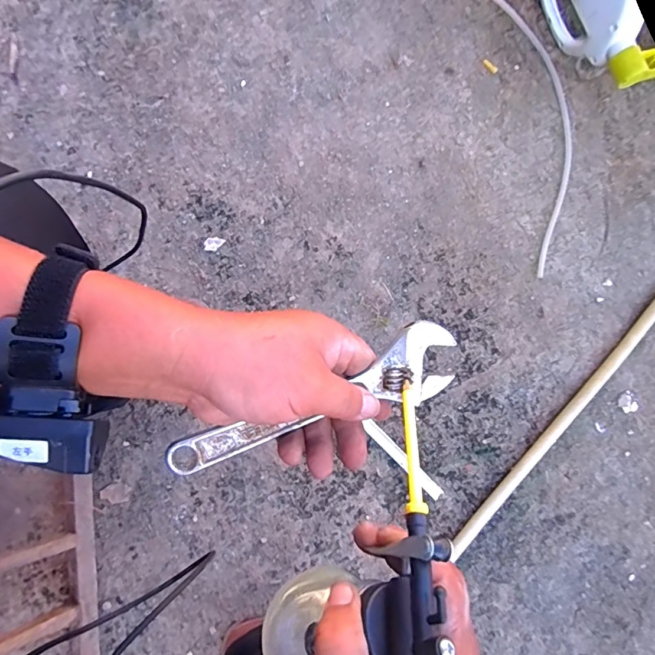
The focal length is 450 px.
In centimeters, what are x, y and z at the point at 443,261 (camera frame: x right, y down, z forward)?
(19.6, -11.0, 76.3)

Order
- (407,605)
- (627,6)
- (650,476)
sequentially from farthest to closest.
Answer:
1. (650,476)
2. (627,6)
3. (407,605)

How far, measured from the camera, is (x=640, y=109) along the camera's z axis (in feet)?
2.637

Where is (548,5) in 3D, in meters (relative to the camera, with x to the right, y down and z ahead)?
(0.380, -0.556, 0.787)

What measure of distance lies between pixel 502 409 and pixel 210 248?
0.550 m

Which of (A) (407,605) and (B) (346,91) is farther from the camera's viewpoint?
(B) (346,91)

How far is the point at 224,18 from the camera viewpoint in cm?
77.0

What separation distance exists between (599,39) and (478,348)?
19.94 inches

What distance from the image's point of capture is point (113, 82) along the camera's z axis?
0.759m

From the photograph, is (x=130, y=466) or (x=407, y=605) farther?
(x=130, y=466)

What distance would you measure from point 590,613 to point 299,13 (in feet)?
3.622

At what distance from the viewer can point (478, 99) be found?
0.787 meters

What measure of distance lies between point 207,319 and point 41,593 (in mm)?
686

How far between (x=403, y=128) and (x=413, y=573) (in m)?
0.723

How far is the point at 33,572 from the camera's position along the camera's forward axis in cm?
65.7

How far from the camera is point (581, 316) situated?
2.509 ft

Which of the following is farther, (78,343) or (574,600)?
(574,600)

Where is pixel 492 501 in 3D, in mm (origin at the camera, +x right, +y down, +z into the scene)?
(259, 274, 711)

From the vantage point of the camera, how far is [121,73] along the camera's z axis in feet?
2.497

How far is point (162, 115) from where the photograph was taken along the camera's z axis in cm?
76.1

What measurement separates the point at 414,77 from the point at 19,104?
2.203 ft

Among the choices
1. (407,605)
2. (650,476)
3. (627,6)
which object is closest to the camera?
(407,605)

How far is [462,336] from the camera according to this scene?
751mm
